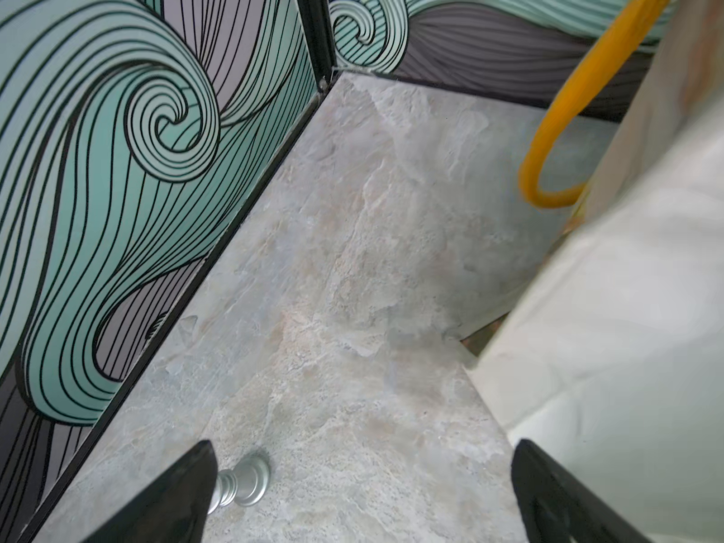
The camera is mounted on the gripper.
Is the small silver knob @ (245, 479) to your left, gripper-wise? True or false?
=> True.
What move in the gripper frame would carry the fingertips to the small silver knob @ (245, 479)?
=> 92 mm left, 152 mm down and 84 mm forward.
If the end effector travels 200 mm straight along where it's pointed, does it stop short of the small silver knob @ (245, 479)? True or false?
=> False.
